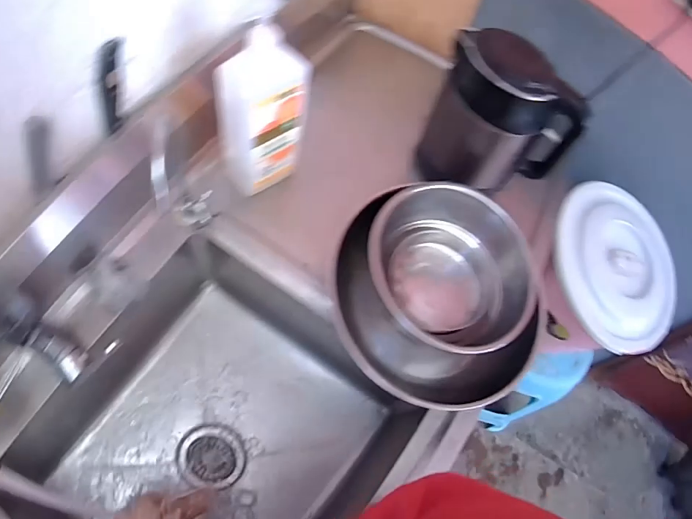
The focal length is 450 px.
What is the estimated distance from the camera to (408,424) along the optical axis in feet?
2.470

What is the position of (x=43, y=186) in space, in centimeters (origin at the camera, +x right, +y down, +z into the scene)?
(-35.3, -8.6, 43.9)

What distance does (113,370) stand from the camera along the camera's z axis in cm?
66.7

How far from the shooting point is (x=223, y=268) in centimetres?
78.1

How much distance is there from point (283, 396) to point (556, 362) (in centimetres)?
69.6

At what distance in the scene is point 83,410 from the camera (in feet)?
2.147

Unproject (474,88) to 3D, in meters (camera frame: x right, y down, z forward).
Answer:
(0.187, -0.233, 0.579)

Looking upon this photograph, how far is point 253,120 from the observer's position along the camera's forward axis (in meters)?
0.515

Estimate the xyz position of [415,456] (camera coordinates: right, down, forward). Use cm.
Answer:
(10.0, 25.9, 55.3)

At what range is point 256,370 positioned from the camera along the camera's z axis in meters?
0.764

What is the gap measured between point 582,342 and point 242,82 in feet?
3.249

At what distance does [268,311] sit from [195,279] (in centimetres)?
14.6

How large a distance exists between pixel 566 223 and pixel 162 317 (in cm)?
74.3

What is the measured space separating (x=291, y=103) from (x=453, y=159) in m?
0.293

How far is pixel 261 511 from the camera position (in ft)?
2.151

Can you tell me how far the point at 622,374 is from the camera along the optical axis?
1.652 m

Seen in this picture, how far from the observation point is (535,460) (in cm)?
146.2

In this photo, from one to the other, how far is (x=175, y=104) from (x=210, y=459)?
582 millimetres
